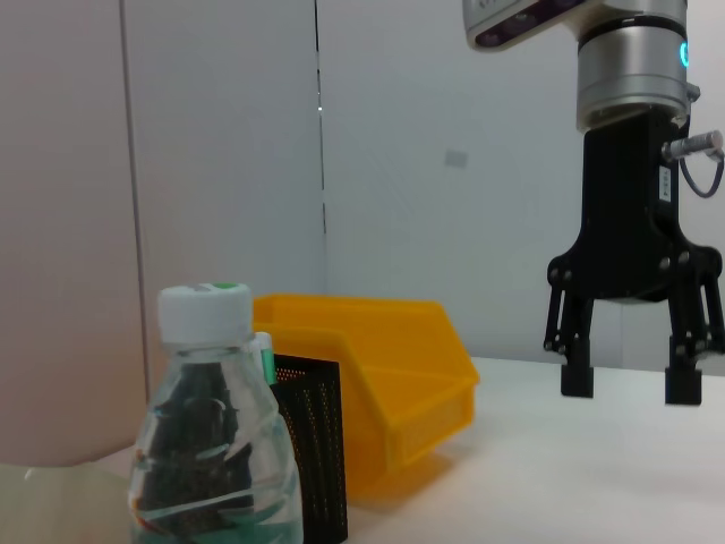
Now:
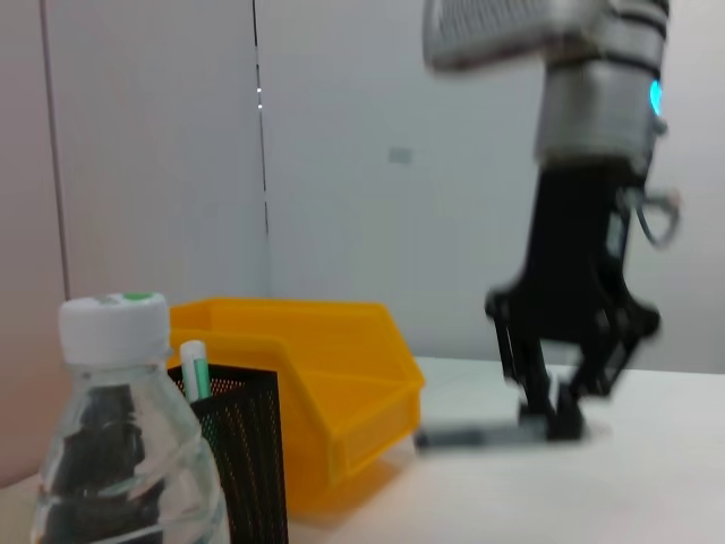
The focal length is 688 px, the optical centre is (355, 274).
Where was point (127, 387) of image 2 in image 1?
[217, 364]
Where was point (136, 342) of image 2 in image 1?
[224, 325]
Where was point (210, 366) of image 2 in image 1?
[275, 356]
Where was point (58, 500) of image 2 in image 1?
[155, 462]
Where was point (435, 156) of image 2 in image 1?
[492, 158]
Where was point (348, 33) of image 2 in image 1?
[407, 37]
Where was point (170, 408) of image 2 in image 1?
[253, 385]
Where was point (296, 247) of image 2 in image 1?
[352, 247]
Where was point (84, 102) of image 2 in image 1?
[158, 107]
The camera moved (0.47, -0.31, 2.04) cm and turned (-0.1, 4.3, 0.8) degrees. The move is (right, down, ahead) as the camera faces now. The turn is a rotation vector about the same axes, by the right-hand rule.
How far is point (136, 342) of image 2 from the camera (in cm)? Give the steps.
Same point in image 1: (224, 325)
Lens distortion: small
Corrected for the turn = (224, 325) rotated by (0.1, -4.3, -0.8) degrees = (170, 327)
Disparity in x = 170 - 136 = 34 px
Pixels from centre = 170 - 355 = -185 px
Depth = (focal length * move right - pixels from centre * move ahead) / disparity = (688 * 0.47 - (-185) * 2.04) / 34 = (323.36 - (-377.4)) / 34 = 700.76 / 34 = 20.6 cm
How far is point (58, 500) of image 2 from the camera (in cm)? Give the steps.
Same point in image 1: (155, 462)
Lens distortion: small
Corrected for the turn = (155, 462) rotated by (0.1, -4.3, -0.8) degrees = (100, 469)
Disparity in x = 100 - 58 = 42 px
Pixels from centre = 100 - 355 = -255 px
Depth = (focal length * move right - pixels from centre * move ahead) / disparity = (688 * 0.47 - (-255) * 2.04) / 42 = (323.36 - (-520.2)) / 42 = 843.56 / 42 = 20.1 cm
